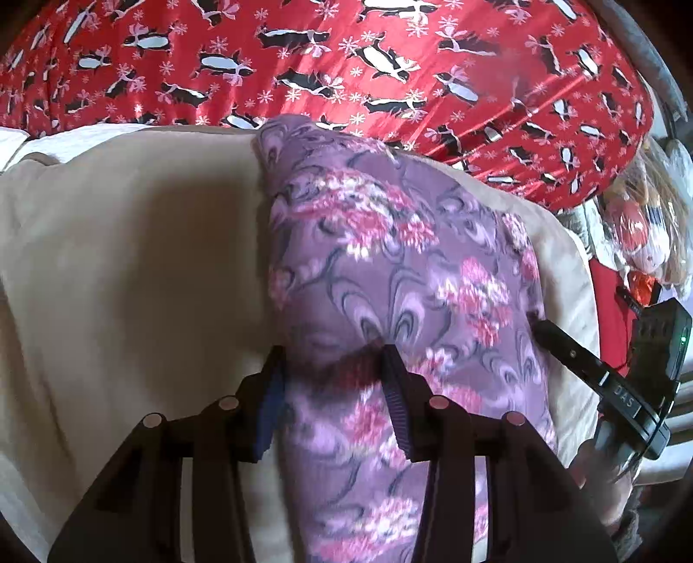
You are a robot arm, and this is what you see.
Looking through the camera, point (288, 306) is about 0.11 m away.
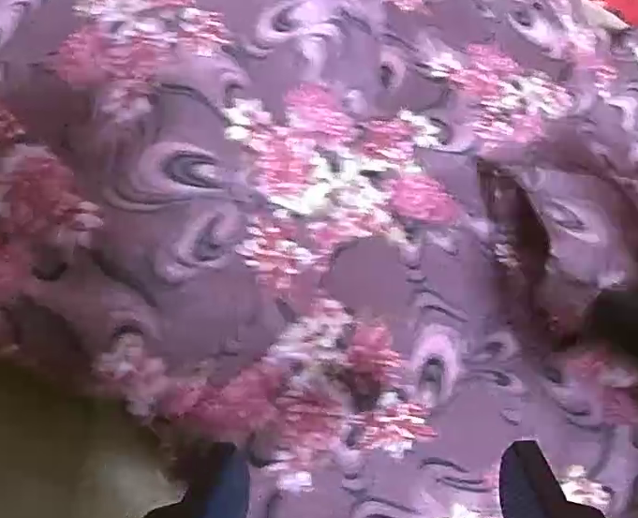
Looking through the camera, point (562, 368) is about 0.17 m away.
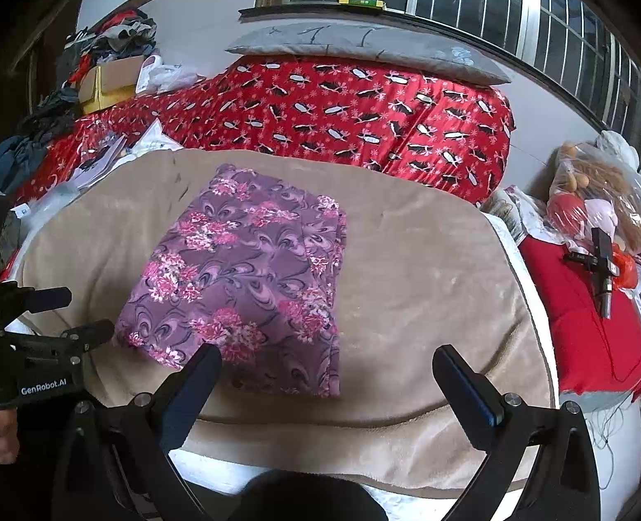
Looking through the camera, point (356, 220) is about 0.39 m away.
